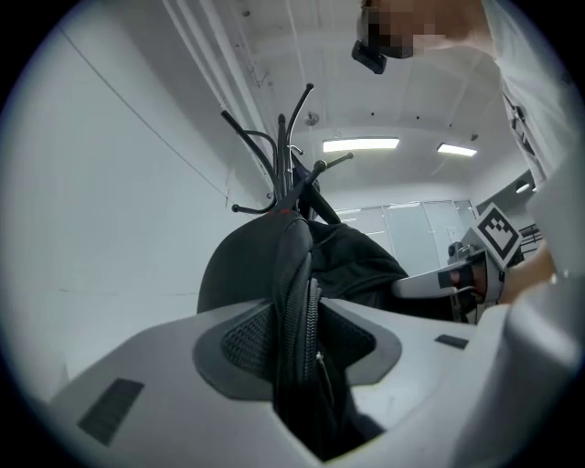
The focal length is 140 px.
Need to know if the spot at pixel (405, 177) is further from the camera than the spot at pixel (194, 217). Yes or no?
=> Yes.
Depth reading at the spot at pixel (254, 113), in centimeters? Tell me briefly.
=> 113.5 centimeters from the camera.
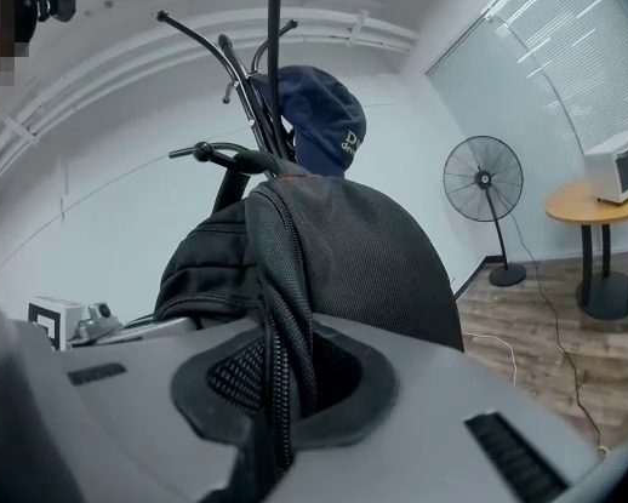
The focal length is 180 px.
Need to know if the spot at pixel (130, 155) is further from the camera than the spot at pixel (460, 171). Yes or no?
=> No.
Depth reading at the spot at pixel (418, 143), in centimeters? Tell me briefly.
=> 154.0 centimeters from the camera.
